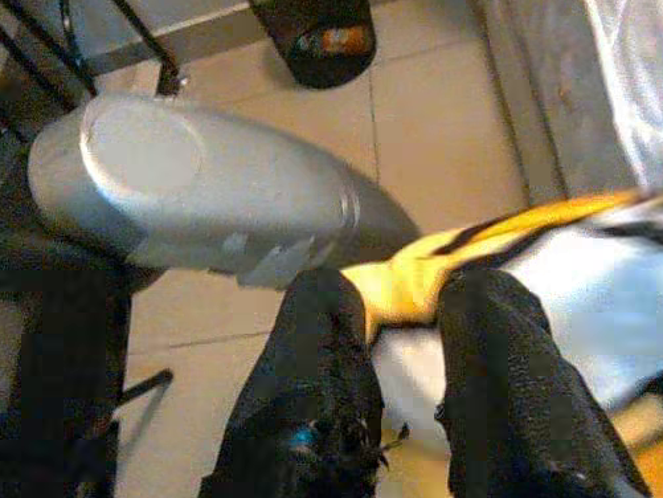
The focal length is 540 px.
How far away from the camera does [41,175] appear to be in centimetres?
24.3

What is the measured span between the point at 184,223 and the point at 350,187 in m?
0.13

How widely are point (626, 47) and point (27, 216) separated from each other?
0.32m

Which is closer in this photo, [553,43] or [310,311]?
[310,311]

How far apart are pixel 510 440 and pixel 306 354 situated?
27 mm

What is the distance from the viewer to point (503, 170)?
34.83 inches

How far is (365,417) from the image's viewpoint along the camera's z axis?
6.8 centimetres

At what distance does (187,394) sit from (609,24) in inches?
31.95

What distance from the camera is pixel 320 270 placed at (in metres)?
0.10

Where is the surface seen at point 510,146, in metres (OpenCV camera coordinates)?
(0.305, -0.175, 0.900)

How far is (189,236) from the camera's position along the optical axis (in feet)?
0.89

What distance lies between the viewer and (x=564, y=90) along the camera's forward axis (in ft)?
1.65

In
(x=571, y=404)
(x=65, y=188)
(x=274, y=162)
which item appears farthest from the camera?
(x=274, y=162)

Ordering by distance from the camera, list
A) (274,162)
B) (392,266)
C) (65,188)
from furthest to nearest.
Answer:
1. (274,162)
2. (65,188)
3. (392,266)

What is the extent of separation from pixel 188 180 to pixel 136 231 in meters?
0.04

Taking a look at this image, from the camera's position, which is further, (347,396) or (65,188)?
(65,188)

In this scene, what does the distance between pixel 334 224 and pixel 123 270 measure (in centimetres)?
12.4

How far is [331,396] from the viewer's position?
0.212ft

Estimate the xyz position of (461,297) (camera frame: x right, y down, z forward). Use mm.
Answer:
(21, 8, 86)

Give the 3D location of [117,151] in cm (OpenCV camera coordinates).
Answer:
(-9.7, -4.4, 24.8)

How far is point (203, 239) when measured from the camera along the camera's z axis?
276mm

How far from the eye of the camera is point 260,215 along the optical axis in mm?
293

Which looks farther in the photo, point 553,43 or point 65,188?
point 553,43
